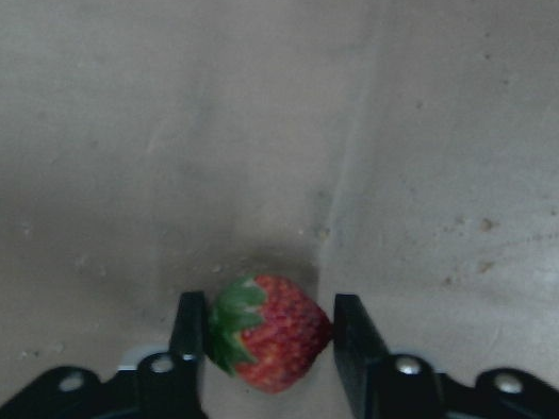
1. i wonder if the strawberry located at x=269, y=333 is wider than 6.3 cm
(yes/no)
no
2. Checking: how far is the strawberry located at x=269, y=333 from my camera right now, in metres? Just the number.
0.134
